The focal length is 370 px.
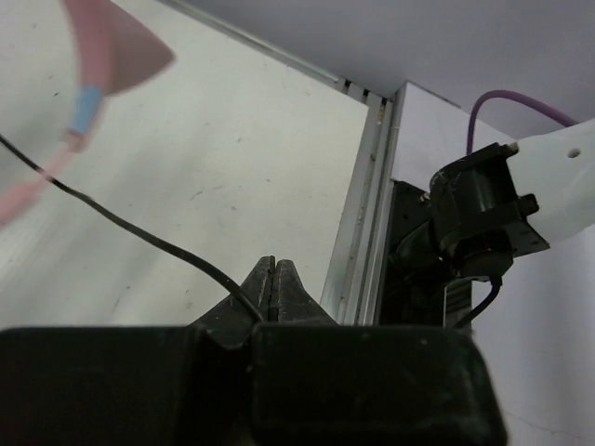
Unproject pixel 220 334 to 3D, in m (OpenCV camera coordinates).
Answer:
(-0.014, 0.022, 0.074)

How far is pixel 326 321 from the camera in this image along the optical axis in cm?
8.4

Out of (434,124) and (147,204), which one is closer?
(147,204)

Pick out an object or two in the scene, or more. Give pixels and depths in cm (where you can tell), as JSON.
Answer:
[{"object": "cord", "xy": [130, 226]}, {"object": "headband", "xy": [98, 56], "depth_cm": 16.4}]

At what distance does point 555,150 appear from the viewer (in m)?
0.236

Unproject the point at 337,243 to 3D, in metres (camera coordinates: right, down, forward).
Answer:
(0.048, 0.018, 0.377)

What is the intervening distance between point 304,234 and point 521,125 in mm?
409

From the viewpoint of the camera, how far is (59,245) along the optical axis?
278mm

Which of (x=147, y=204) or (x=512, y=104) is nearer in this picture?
(x=147, y=204)

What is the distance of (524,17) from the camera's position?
1.372ft

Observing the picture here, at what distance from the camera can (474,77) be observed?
0.493 meters

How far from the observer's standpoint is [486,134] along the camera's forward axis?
1.767 ft

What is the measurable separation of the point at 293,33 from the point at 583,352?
20.84 inches

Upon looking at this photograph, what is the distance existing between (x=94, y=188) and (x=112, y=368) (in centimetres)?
31.6

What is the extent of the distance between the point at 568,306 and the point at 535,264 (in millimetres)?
61

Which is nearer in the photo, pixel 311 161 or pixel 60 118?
pixel 60 118

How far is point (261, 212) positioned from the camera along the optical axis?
0.351 m

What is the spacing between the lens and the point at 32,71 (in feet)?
1.108
